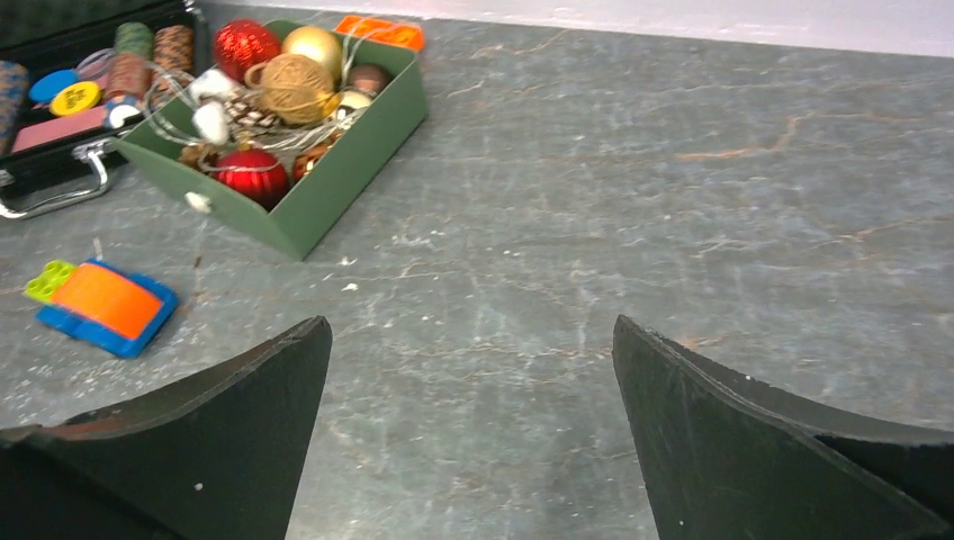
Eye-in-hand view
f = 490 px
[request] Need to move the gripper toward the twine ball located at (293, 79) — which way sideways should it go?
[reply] left
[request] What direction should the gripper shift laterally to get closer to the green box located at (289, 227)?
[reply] left
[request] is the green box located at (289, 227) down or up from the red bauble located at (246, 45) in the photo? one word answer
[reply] down
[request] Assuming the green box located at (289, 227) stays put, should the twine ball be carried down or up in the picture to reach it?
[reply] down
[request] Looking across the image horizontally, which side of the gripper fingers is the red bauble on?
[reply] left
